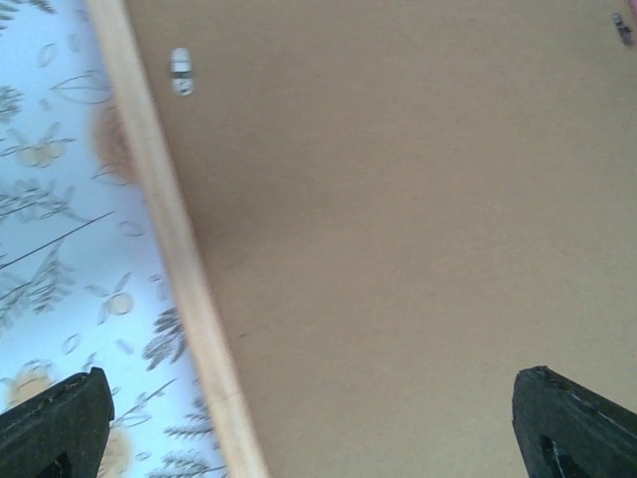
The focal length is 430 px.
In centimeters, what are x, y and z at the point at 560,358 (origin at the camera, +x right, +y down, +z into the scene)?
(13.5, 6.6, 24.4)

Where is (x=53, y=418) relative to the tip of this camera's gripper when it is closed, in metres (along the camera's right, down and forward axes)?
(-0.045, -0.003, -0.022)

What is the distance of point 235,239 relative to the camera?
20.5cm

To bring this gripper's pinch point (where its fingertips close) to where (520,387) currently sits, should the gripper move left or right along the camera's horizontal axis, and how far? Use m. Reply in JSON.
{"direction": "right", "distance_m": 0.045}

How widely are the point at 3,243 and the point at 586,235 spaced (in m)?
0.31

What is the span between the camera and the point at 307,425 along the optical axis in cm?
20.0

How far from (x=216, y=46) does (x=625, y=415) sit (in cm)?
21.9

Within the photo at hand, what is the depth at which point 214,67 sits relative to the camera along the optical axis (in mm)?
215

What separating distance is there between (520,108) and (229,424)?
0.24m

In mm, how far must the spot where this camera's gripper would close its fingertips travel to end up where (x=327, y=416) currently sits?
119

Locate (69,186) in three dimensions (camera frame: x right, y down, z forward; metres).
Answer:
(-0.112, -0.024, 0.189)

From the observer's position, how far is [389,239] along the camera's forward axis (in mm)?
227

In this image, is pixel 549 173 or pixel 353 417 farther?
pixel 549 173

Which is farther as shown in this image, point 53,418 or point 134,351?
point 134,351

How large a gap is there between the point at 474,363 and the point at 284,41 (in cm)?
19.8

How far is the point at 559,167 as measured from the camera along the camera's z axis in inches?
10.38

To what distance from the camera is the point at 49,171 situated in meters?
0.19

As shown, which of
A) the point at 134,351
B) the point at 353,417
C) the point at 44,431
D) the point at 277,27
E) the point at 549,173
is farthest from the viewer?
the point at 549,173

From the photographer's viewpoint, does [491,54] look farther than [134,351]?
Yes

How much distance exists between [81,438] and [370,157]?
18.6 cm

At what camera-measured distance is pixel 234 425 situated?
187 millimetres

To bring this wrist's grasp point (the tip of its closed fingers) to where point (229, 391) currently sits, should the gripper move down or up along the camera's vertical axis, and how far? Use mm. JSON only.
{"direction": "down", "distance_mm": 34}

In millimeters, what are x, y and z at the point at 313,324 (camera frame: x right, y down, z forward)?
(-3, 41, 209)

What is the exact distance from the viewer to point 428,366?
22.2 centimetres

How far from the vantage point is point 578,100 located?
27.6cm

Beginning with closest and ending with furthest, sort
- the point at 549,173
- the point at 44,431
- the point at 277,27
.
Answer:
the point at 44,431 → the point at 277,27 → the point at 549,173

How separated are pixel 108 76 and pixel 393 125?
5.78 inches
